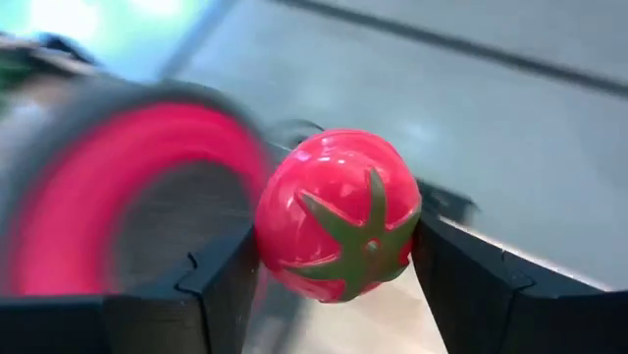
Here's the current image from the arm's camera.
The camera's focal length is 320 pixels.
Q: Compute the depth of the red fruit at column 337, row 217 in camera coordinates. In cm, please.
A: 8.5 cm
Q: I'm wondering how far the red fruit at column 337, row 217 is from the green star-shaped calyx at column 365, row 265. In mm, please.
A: 17 mm
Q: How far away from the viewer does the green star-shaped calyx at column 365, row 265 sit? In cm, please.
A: 9.0 cm
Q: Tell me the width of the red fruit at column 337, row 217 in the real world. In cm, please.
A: 4.5 cm
